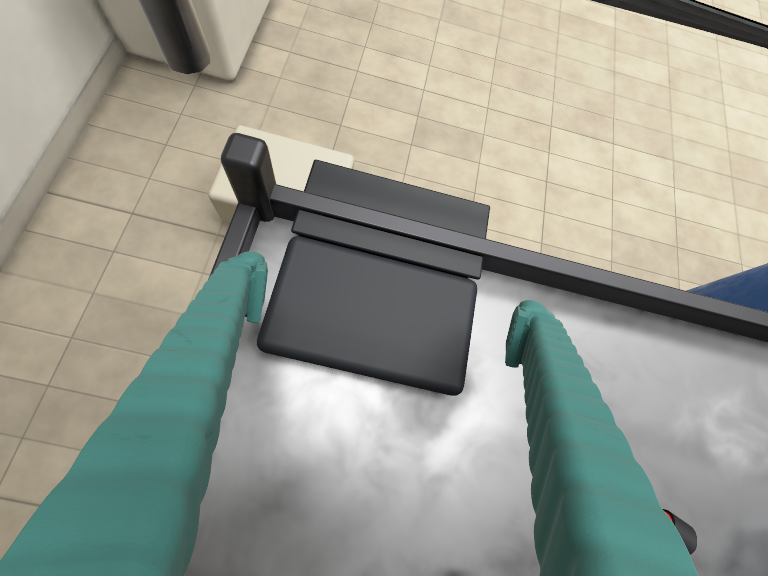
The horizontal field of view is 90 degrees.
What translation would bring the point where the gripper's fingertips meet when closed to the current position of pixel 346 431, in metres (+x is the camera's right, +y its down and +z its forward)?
(-0.039, 0.122, 0.060)

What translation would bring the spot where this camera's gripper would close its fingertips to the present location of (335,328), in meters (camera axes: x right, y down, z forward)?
(-0.048, 0.024, 0.055)

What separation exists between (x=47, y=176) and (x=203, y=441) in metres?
1.702

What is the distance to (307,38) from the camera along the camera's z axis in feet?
5.559

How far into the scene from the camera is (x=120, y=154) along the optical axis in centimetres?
140.5

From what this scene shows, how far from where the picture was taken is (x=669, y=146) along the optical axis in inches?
70.82

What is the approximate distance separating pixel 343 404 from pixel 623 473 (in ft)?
0.975

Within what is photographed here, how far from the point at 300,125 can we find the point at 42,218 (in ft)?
3.128

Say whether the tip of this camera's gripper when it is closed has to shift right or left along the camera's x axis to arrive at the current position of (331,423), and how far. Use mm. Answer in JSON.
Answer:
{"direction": "left", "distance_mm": 53}

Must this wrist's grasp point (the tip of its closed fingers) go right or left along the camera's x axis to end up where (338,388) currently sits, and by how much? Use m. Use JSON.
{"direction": "left", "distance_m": 0.048}

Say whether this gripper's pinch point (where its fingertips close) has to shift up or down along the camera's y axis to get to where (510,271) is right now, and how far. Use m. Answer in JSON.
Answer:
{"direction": "up", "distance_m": 0.032}

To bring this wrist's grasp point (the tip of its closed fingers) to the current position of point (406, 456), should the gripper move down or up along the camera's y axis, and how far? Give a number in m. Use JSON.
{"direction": "down", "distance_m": 0.146}

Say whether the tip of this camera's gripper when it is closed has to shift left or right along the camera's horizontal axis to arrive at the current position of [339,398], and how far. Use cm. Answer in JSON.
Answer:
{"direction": "left", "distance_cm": 4.6}

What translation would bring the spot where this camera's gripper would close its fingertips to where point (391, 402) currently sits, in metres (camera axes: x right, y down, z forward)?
(0.004, 0.099, 0.073)

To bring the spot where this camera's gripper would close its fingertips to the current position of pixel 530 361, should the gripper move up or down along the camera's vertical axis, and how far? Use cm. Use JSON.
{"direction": "down", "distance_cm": 2.8}

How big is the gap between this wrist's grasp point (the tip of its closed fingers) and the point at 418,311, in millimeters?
78

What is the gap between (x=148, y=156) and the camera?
141.8 cm

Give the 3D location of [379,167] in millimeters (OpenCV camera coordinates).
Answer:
(-18, -484, 1542)

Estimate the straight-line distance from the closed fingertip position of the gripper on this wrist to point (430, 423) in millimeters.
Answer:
146

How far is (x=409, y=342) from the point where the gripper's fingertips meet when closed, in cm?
7.4
